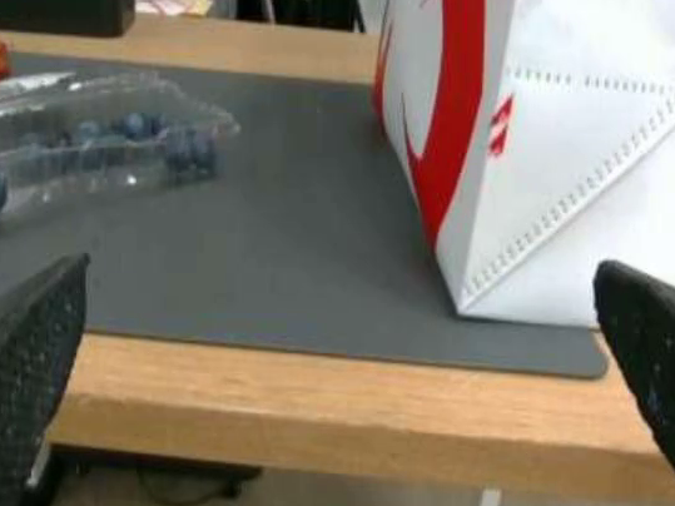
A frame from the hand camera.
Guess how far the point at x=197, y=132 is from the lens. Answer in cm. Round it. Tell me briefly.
In camera coordinates, the point at x=197, y=132 has a depth of 41 centimeters.
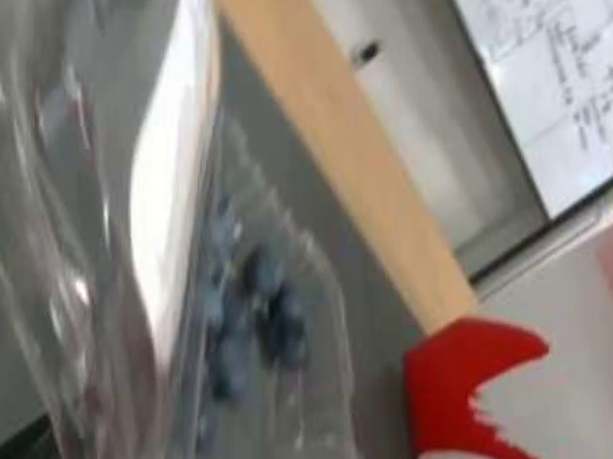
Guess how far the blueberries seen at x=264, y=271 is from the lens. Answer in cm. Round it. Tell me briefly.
In camera coordinates, the blueberries seen at x=264, y=271 has a depth of 30 centimeters.
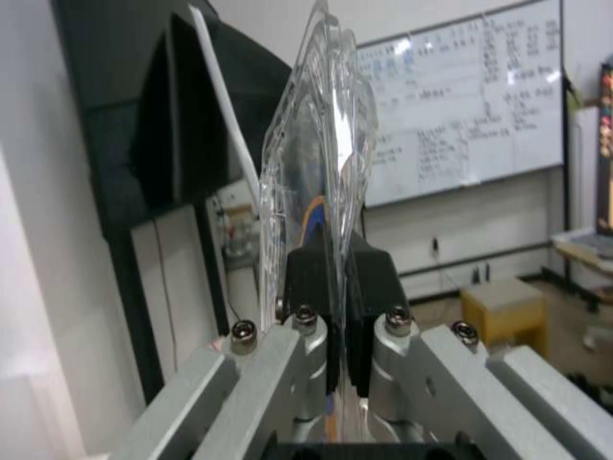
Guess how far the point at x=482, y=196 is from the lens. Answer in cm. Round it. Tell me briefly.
In camera coordinates, the point at x=482, y=196 has a depth of 269 centimeters.
